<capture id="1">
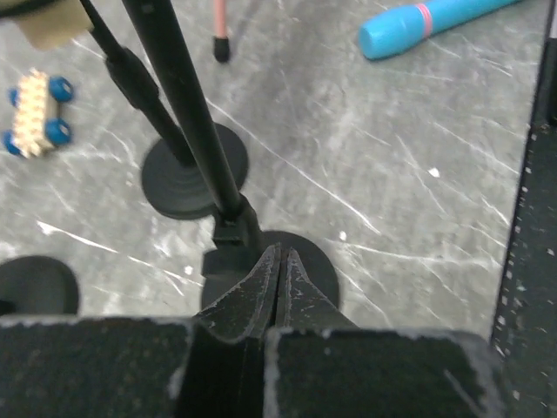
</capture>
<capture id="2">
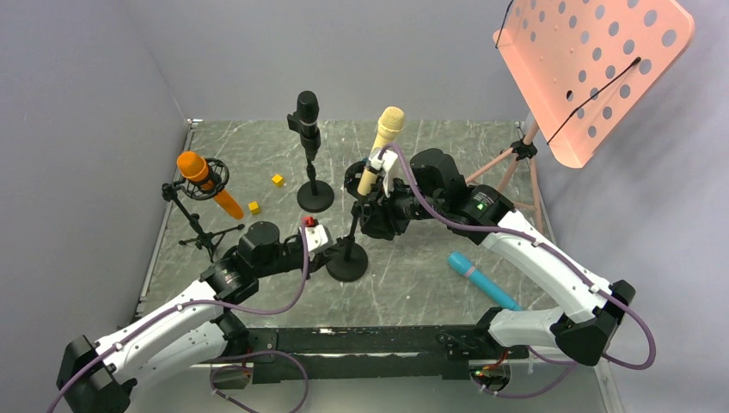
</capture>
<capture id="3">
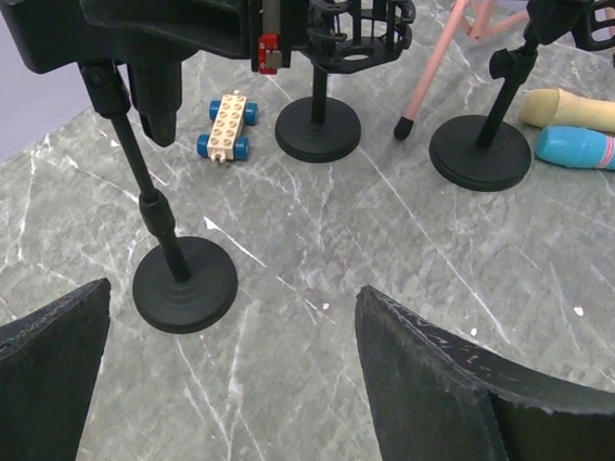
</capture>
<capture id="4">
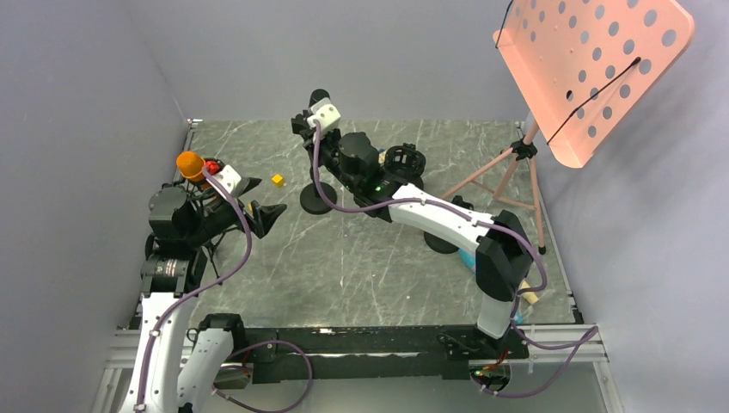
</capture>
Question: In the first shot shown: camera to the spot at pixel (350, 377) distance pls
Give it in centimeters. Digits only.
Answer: 3.1

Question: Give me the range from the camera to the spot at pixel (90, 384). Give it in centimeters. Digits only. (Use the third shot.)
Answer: 12.5

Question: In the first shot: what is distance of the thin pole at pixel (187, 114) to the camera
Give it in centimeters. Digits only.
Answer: 12.8

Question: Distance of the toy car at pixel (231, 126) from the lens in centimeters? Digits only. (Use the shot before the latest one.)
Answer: 58.3

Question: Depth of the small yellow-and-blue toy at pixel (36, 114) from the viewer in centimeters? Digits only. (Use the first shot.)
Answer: 42.3

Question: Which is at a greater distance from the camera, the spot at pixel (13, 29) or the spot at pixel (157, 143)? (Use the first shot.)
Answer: spot at pixel (13, 29)

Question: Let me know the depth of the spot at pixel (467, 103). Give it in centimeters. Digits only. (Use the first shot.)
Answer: 37.2

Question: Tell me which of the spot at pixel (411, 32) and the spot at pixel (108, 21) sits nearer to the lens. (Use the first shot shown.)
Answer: spot at pixel (411, 32)

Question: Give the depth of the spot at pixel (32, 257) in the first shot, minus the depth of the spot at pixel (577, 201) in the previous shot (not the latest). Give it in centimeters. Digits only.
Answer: -19.8

